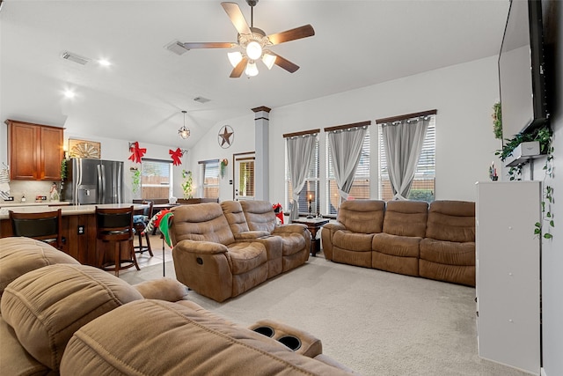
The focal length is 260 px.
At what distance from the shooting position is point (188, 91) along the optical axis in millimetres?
5449

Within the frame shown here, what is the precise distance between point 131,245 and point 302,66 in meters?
3.94

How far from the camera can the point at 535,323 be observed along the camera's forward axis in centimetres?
181

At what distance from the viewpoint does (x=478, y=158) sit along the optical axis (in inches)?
162

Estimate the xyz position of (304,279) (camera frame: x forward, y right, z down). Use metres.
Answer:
(3.57, 0.31, 1.24)

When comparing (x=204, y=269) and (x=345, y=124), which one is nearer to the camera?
(x=204, y=269)

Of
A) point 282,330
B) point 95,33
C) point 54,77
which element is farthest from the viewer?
point 54,77

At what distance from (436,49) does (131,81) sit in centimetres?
519

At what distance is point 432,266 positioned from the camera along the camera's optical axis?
138 inches

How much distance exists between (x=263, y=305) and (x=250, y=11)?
10.9 ft

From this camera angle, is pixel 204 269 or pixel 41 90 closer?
pixel 204 269

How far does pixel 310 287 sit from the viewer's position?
3299mm

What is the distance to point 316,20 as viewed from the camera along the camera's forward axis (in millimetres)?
3285

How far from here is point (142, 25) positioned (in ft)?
11.0

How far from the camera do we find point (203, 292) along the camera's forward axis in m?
2.97

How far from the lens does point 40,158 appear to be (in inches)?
223

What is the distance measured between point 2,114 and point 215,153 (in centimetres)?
440

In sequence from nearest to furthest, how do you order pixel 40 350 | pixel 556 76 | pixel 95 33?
pixel 40 350, pixel 556 76, pixel 95 33

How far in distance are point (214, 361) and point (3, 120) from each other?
754 cm

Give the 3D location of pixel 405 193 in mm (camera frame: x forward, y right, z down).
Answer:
(4602, 2150, 92)

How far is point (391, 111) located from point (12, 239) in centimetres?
514

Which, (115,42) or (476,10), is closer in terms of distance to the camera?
(476,10)

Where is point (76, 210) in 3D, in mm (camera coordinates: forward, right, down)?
(3527, -2727, 305)
